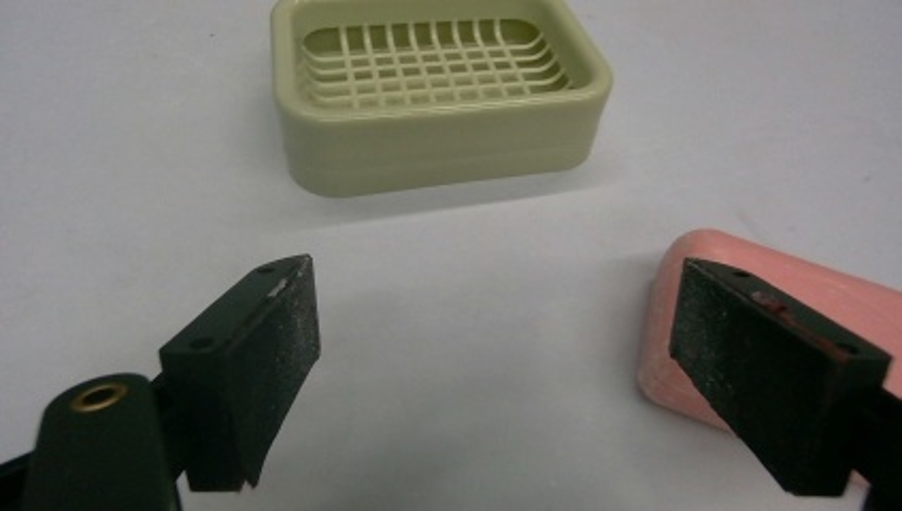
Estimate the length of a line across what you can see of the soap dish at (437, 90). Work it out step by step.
Physical span ≈ 11.3 cm
Opposite edges: (277, 99), (607, 99)
Apparent span = 607 - 277 = 330 px
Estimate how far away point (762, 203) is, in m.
0.18
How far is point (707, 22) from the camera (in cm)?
26.4
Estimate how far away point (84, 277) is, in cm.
14.2
